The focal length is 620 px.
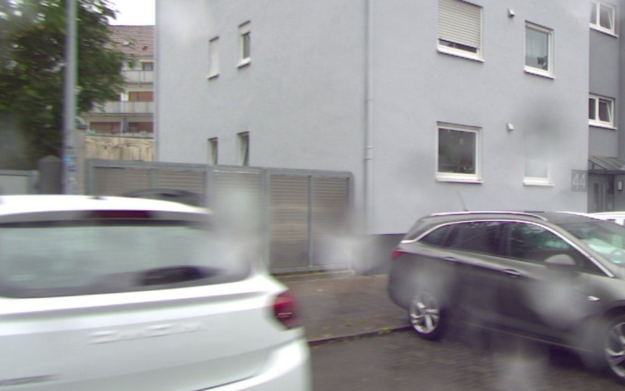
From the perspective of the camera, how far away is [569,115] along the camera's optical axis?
1586 cm

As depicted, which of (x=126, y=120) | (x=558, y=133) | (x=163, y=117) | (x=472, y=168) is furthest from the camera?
(x=126, y=120)

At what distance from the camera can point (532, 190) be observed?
15.0m

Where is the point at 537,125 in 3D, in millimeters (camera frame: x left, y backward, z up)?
(-5736, -15130, 1715)

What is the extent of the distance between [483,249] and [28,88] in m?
6.58

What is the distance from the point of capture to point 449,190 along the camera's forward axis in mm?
13500

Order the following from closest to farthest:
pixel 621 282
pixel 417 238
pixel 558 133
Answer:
pixel 621 282 < pixel 417 238 < pixel 558 133

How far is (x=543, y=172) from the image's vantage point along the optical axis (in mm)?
15513

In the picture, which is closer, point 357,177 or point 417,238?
point 417,238

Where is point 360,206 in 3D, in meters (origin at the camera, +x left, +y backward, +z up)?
(-0.99, -12.25, -0.21)

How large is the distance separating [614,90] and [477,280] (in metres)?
13.8

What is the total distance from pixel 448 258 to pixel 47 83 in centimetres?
618

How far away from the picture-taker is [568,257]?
546 cm

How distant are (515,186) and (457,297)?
8716mm

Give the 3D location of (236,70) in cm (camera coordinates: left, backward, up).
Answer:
(190, -1687, 316)

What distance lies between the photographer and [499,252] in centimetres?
631

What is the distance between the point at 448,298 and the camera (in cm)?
694

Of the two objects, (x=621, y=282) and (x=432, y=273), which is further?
(x=432, y=273)

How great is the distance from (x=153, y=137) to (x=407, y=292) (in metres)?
16.1

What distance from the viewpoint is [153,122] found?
72.2 ft

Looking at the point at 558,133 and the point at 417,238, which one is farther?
the point at 558,133

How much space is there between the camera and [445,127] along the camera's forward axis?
13.8 meters

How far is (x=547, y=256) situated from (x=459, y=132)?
873 cm
